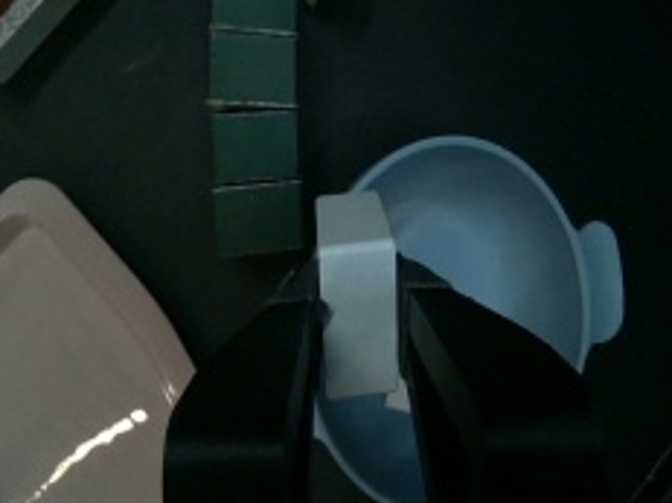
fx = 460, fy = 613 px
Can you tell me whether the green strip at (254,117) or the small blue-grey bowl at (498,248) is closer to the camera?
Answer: Looks like the green strip.
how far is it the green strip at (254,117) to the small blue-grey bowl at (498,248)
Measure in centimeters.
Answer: Roughly 14.4 cm.
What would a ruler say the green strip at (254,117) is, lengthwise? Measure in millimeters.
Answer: It's 38 mm long.
